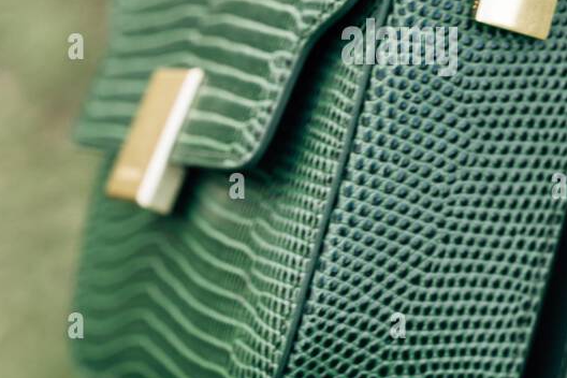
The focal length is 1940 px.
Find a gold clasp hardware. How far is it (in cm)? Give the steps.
Position in the image: (156, 142)
Endpoints: (137, 203), (177, 69)
Apparent size = √((177 − 137)² + (203 − 69)²) = 140 px
Actual size ≈ 4.1 cm
Distance = focal length × actual size ÷ apparent size = 1940 × 4.1 ÷ 140 = 56.8 cm
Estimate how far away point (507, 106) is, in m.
0.481
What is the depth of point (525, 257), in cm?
49.2
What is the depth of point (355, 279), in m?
0.479
